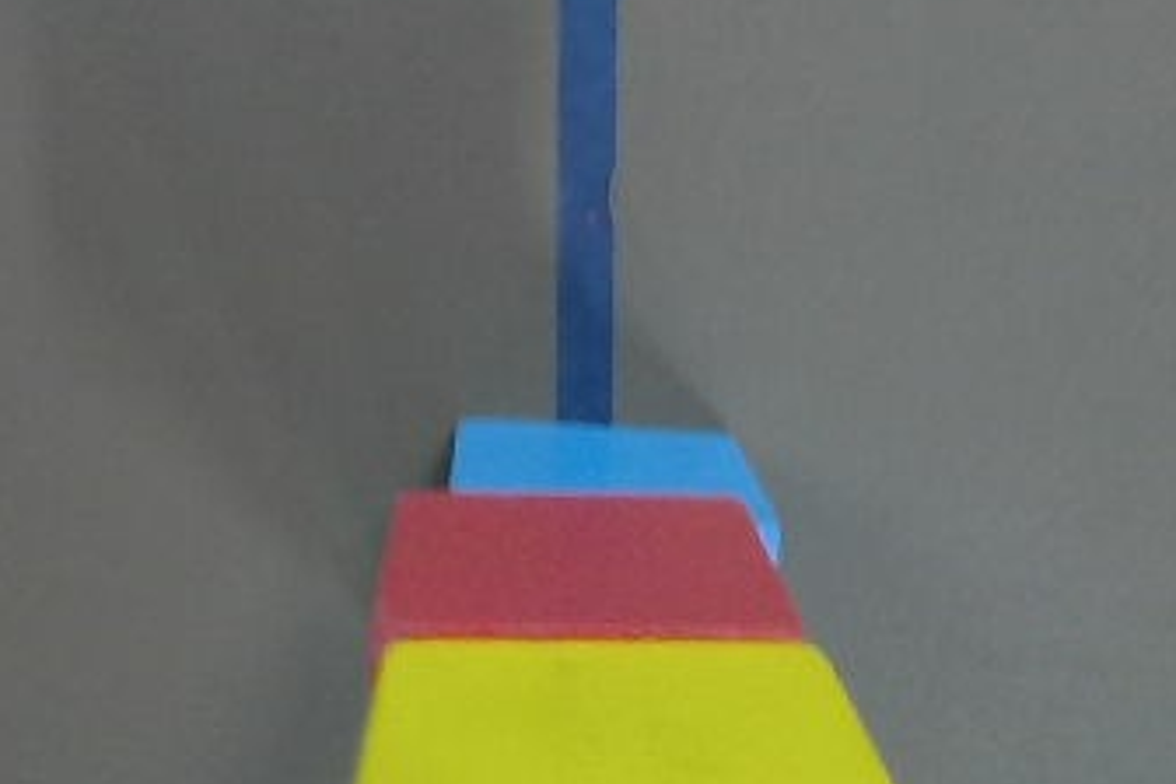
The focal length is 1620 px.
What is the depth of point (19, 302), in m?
0.277
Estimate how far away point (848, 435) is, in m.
0.279
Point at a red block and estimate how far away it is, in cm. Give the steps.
Location: (477, 568)
Edge pixels: (382, 579), (767, 557)
Apparent size = √((767 - 382)² + (579 - 557)²) = 386 px
Physical size ≈ 4.6 cm
Distance from the camera = focal length · physical size / apparent size = 1620 · 4.6 / 386 = 19.3 cm
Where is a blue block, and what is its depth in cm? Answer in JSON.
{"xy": [502, 456], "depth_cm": 26.4}
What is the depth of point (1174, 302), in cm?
27.7
